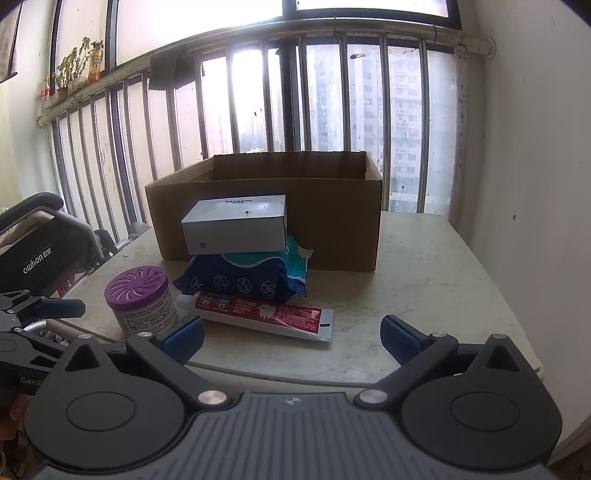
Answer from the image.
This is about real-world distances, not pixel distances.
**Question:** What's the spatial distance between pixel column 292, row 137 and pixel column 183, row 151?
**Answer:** 20.0 in

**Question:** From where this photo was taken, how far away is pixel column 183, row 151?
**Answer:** 43.7 in

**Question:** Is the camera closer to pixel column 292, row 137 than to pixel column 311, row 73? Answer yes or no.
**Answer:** No

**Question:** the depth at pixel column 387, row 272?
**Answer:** 14.0 in

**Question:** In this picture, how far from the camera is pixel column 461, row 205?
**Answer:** 44.0 in

